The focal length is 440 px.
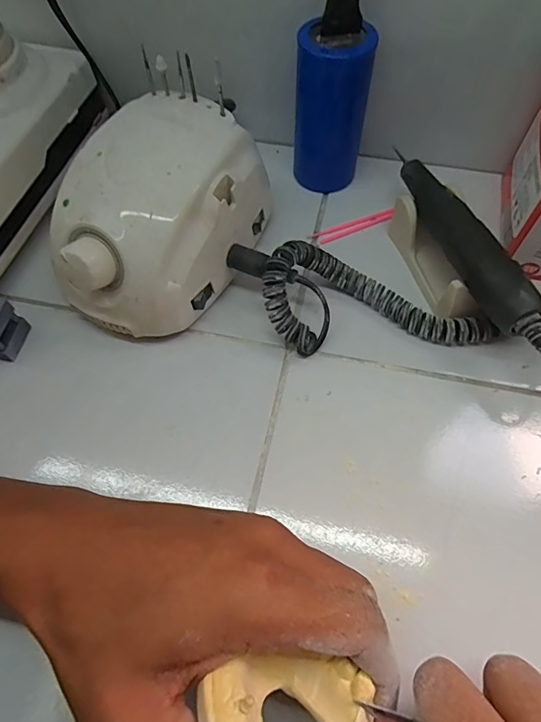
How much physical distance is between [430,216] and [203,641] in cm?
27.4

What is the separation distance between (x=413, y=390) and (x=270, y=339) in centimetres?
9.6

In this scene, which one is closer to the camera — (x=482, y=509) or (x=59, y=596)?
(x=59, y=596)

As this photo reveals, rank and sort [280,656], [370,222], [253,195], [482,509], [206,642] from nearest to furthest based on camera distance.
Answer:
1. [206,642]
2. [280,656]
3. [482,509]
4. [253,195]
5. [370,222]

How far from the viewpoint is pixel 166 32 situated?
422mm

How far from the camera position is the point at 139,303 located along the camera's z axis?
26.0 centimetres

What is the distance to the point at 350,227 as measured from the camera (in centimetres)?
33.5

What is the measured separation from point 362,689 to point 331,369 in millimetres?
165

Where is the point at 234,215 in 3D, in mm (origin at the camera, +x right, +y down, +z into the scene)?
(-23, -90, 276)

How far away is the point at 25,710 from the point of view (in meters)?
0.238

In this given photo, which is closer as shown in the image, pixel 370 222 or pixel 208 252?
pixel 208 252

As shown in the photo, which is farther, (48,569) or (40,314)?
(40,314)

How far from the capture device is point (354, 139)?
0.322m

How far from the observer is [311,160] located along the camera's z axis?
329 millimetres

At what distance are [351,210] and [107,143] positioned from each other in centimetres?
18.2

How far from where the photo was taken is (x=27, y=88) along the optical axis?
11.68 inches

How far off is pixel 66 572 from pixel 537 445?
24.9cm

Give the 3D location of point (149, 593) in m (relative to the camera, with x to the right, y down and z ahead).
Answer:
(-0.043, 0.084, 0.160)

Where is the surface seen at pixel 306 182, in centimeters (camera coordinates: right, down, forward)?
(2.8, -13.8, 34.5)

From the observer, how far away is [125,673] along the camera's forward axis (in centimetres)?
14.9

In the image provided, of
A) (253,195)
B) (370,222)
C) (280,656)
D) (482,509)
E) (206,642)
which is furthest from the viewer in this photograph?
(370,222)

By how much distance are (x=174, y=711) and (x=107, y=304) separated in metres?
0.200

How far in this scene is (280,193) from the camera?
34.4 centimetres
